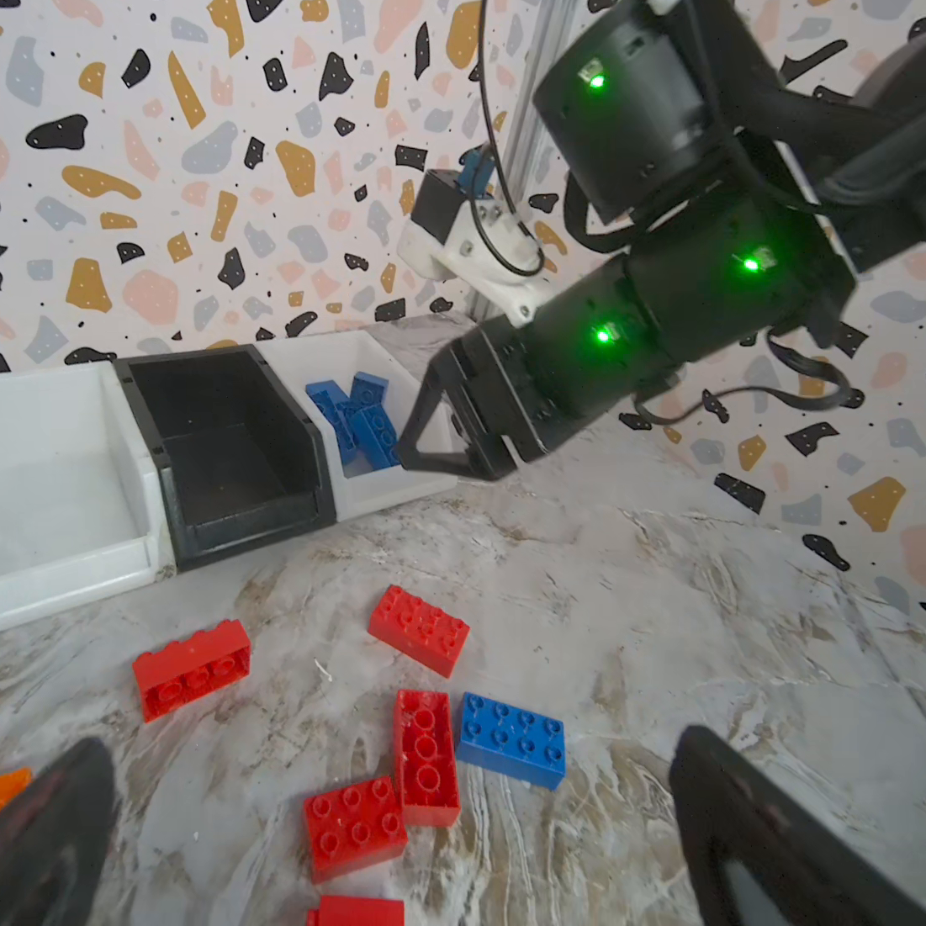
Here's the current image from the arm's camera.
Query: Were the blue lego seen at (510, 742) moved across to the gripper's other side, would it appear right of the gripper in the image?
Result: no
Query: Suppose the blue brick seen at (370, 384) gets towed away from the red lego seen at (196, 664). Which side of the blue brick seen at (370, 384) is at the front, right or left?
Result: right
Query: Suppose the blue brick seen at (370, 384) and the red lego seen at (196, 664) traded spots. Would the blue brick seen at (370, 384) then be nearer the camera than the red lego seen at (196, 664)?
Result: yes
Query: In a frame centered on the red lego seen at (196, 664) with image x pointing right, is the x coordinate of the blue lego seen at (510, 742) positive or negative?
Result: positive
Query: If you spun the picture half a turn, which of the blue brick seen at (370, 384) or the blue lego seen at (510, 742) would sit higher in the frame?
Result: the blue lego
